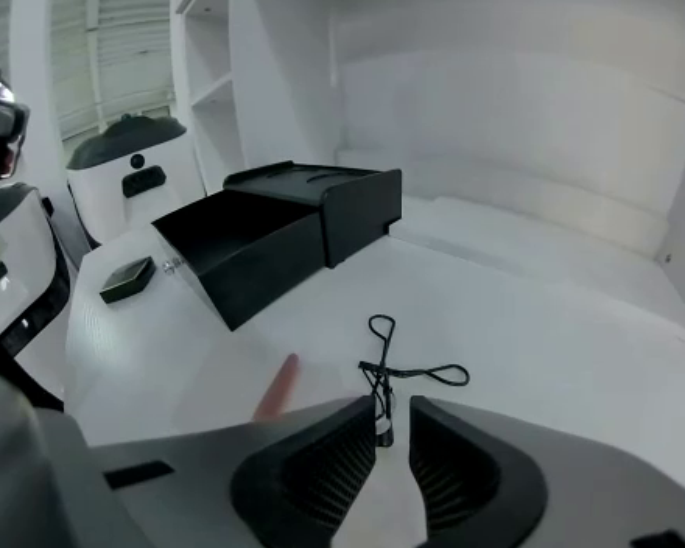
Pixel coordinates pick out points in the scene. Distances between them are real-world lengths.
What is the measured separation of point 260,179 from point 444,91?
0.34m

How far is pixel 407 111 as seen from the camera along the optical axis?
39.1 centimetres

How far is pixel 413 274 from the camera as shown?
0.22 meters

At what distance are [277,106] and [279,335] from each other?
1.439ft

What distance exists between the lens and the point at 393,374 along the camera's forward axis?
0.14m

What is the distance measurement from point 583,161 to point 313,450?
458 millimetres

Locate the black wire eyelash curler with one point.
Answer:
(385,369)

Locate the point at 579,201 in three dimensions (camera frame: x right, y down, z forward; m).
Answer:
(0.363, -0.123, 0.247)

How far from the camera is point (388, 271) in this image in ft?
0.76

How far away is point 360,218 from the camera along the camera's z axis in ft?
0.85

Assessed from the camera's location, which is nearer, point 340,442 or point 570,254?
point 340,442

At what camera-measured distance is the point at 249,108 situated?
14.73 inches

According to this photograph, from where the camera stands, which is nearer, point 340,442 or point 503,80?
point 340,442

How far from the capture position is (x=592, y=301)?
14.7 cm

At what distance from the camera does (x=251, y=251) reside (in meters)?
0.18

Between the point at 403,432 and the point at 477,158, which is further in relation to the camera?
the point at 477,158

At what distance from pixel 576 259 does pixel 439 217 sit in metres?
0.20

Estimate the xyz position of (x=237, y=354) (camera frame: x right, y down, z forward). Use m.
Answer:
(-0.079, 0.058, 0.168)
